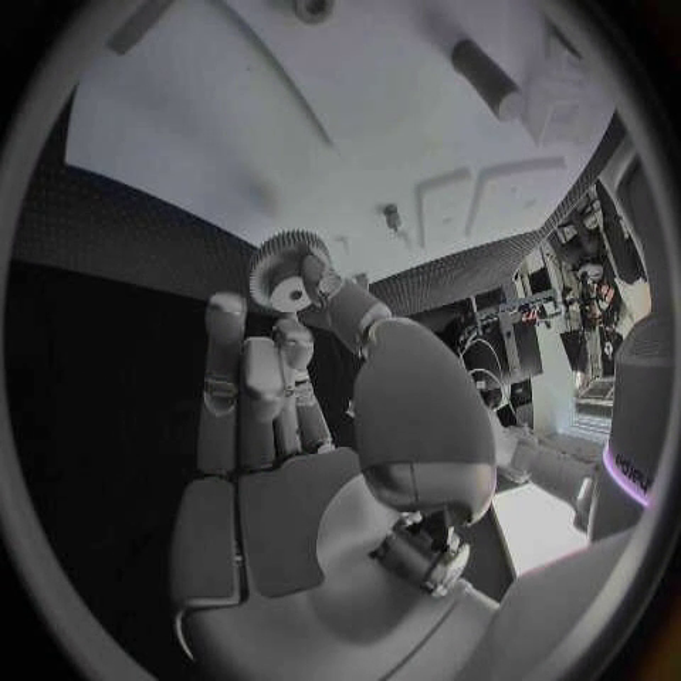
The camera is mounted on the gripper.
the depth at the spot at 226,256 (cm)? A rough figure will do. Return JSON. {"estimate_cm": 19}
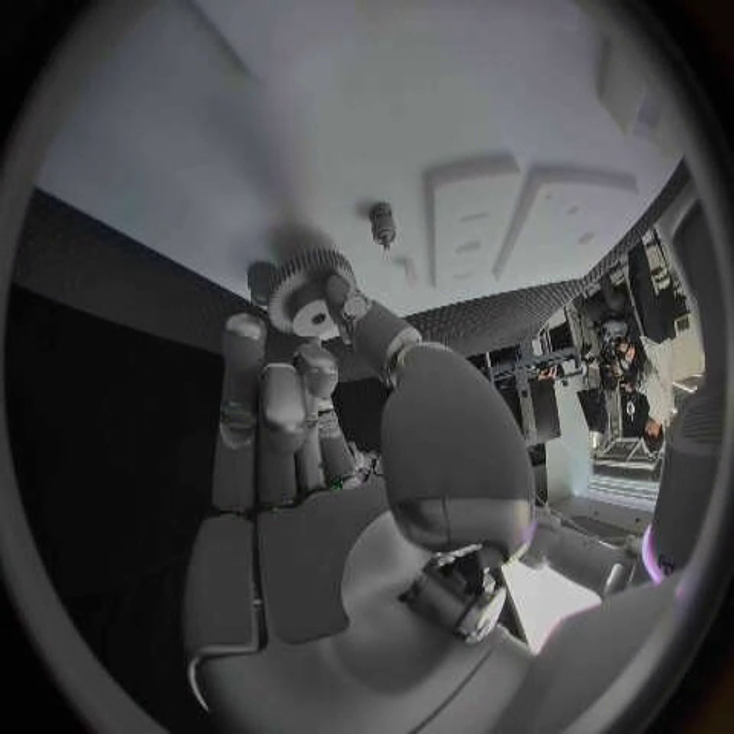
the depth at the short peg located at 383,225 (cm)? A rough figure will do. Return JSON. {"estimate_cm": 10}
